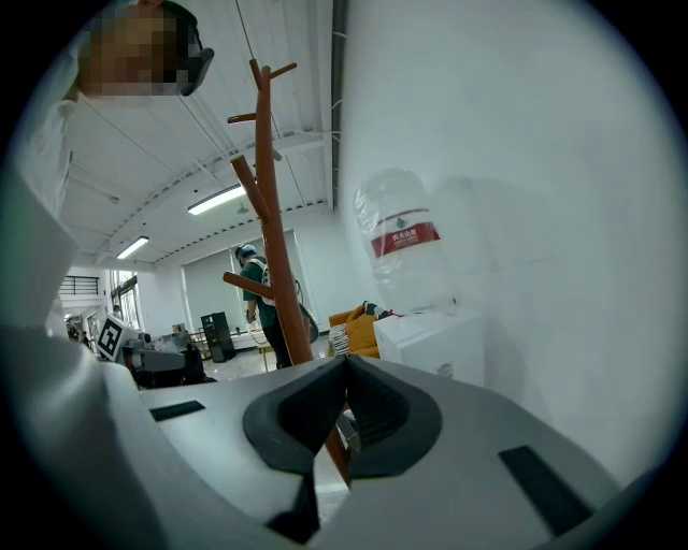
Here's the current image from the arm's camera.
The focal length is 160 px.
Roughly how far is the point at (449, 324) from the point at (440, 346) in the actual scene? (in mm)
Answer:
Roughly 63 millimetres.
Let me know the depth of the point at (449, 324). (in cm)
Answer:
38.4 centimetres, roughly.
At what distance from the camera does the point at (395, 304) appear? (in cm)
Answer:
The point at (395, 304) sits about 51.2 centimetres away.
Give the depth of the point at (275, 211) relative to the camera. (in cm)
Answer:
Roughly 22.4 centimetres from the viewpoint.
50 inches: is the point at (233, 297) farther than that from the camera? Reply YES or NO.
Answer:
YES.
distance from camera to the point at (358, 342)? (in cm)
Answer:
Estimated at 141.2 centimetres.
